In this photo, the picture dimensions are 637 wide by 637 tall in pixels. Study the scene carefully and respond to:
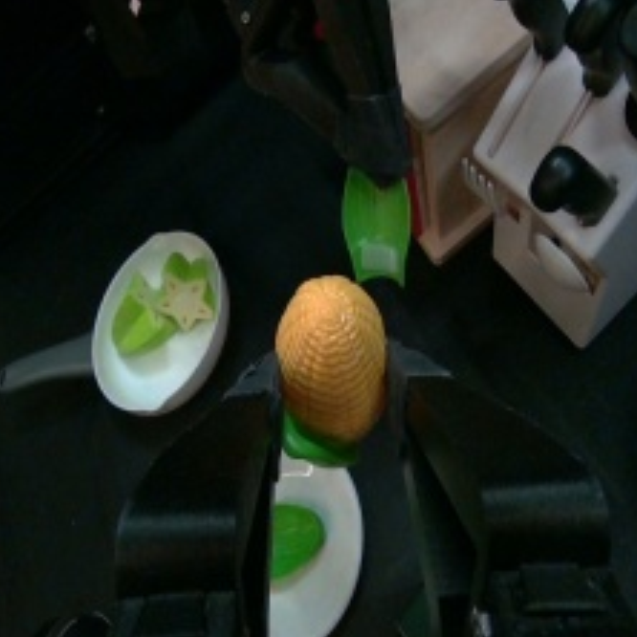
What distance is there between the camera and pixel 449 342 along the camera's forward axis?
295mm

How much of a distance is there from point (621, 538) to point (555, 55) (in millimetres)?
183

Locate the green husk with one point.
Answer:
[374,230]

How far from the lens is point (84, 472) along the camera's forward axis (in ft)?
1.102

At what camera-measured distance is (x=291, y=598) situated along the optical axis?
0.262 metres

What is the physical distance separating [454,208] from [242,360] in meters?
0.168

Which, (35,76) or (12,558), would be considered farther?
(35,76)

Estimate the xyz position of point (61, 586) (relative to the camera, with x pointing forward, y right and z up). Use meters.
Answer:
(0.309, -0.179, -0.140)

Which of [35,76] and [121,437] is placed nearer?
[121,437]

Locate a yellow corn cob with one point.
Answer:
(331, 357)

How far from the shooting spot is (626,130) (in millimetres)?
177

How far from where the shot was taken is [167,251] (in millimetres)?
355

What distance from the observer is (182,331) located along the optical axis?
342mm

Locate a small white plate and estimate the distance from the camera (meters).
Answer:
(334,592), 0.255 meters

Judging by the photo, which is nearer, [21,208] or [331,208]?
[331,208]

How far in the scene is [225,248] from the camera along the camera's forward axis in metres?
0.373

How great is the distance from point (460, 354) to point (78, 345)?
29.0 cm

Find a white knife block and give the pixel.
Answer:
(589, 156)

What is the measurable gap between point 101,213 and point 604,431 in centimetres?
43.2

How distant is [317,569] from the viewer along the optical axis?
0.263 meters

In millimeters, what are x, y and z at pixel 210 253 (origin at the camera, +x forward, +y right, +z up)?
(338, -81, 36)
